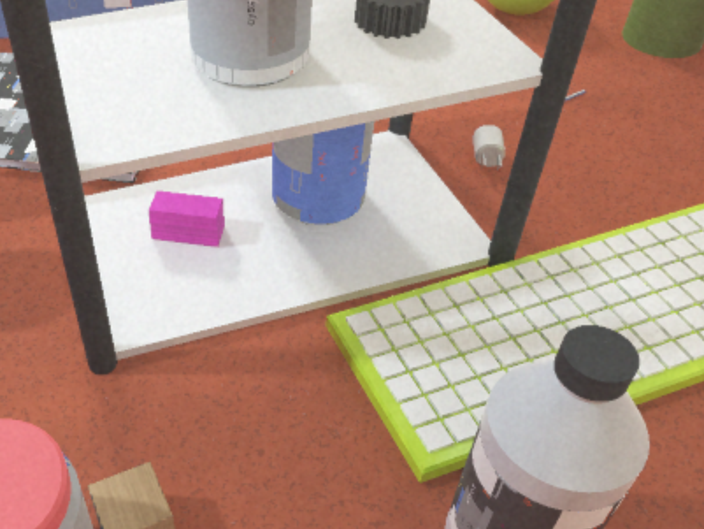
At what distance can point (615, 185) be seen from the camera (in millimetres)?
694

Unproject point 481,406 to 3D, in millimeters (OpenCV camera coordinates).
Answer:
(77, 87, 500)

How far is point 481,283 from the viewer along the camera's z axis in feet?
1.887

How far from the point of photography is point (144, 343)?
52.0 cm

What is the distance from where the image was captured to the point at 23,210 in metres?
0.615

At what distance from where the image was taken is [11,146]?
656mm

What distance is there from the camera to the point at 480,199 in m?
0.668

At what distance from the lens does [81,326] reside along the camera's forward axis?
475 millimetres

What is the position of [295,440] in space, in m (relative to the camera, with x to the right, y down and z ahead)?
(-0.036, 0.108, 0.488)

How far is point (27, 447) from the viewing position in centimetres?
34.4

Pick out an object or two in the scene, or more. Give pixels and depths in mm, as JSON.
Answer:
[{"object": "keyboard", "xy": [627, 280], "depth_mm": 590}, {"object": "bottle", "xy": [548, 466], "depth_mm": 353}]
